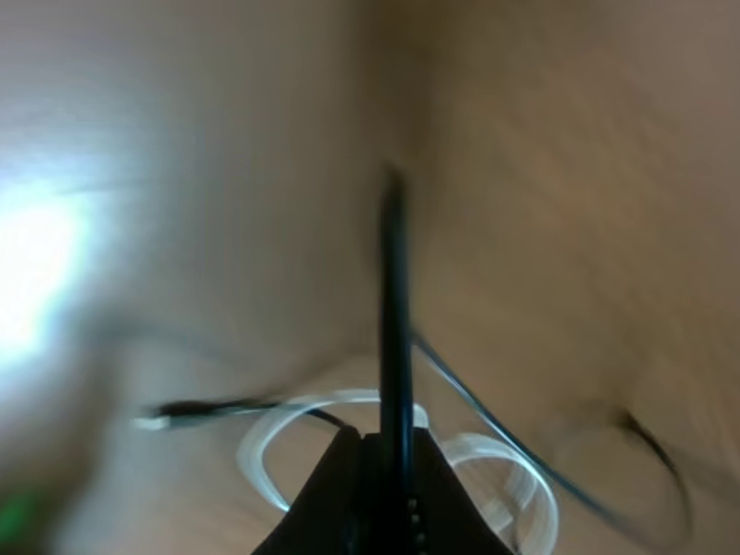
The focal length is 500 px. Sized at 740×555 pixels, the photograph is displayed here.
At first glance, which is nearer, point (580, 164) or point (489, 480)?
point (580, 164)

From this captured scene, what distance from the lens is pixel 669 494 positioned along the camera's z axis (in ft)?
1.428

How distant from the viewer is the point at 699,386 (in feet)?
1.262

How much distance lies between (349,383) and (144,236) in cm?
14.1

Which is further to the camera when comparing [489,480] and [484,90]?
[489,480]

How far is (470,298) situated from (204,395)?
164 millimetres

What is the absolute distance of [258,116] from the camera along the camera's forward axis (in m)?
0.232

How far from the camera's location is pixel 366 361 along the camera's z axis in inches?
11.85

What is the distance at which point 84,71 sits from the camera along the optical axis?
0.689 ft

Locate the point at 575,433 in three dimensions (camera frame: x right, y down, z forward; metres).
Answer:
(0.156, 0.118, 0.373)

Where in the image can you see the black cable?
(392, 309)

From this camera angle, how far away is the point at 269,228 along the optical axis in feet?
0.837

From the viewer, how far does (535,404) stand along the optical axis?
1.146 feet

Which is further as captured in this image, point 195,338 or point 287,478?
point 287,478

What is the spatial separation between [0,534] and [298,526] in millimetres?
329

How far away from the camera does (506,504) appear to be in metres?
0.387

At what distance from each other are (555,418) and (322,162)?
9.89 inches

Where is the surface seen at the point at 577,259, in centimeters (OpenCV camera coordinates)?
(12.9, -1.1, 30.7)
